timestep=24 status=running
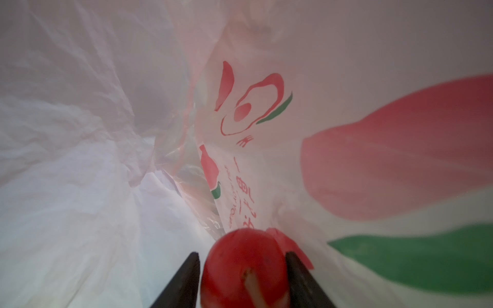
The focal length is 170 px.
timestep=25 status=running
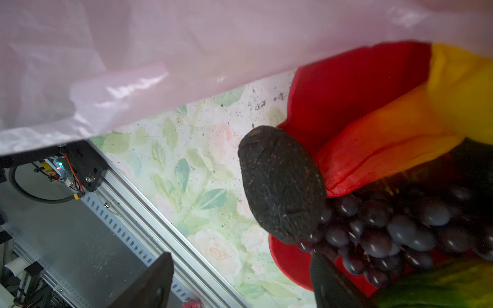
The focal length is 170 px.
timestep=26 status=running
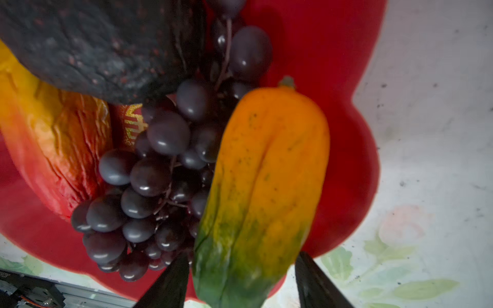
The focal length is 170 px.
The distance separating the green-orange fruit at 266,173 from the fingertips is 5.7 cm.
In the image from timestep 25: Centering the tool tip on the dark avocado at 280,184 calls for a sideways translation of 2.2 cm to the right.
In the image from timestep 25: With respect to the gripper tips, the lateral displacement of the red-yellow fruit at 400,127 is 10.3 cm to the right.
